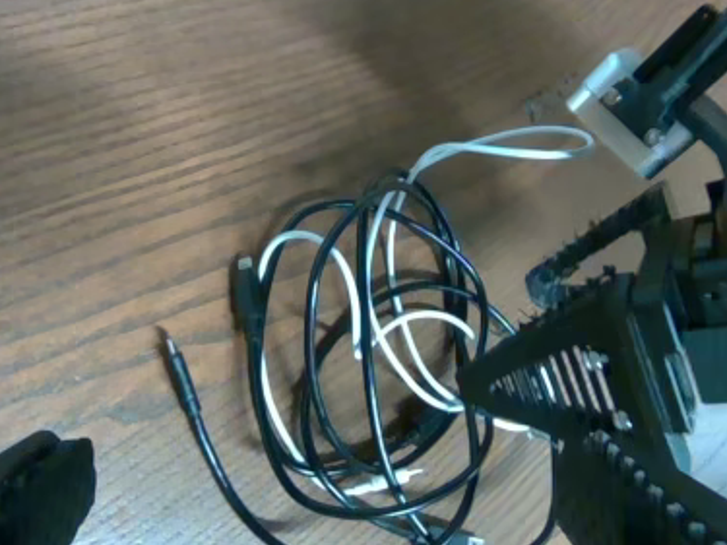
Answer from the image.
- For this image, determine the depth of the spot at (291, 247).
- Approx. 29.4 centimetres
- Depth order question: does the spot at (126, 80) come after the spot at (522, 30) going away from the camera?
- No
- So is the spot at (516, 26) further from the camera than 60 centimetres, would you say?
- No
